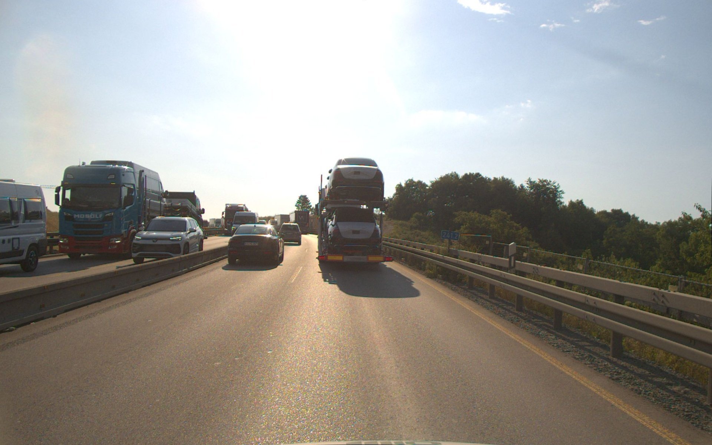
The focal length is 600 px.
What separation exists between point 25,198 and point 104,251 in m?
6.19

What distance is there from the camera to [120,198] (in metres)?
24.4

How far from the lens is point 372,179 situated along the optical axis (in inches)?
772

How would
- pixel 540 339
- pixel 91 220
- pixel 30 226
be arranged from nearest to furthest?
1. pixel 540 339
2. pixel 30 226
3. pixel 91 220

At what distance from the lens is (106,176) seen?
76.7ft

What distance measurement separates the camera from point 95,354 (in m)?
6.87

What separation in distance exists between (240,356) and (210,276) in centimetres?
1069

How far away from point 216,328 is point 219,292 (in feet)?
15.5

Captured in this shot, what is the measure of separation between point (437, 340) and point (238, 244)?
13921mm

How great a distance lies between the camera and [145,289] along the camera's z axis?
13735 mm

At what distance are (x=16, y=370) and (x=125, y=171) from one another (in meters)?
19.0

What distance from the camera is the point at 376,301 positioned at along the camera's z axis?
11.9 m

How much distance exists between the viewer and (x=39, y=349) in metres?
7.10

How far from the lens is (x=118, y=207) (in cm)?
2338

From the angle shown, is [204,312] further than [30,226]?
No

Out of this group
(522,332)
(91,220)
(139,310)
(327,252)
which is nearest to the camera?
(522,332)

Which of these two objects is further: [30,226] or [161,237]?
[161,237]

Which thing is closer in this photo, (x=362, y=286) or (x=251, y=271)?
(x=362, y=286)

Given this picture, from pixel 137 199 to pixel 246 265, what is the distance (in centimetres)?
678

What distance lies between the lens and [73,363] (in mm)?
6352

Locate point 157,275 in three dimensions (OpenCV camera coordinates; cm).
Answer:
(-519, 137, 1521)

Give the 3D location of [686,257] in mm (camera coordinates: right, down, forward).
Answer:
(11546, 1316, 21290)

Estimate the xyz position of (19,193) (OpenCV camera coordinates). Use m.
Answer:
(-9.68, -0.68, 16.90)
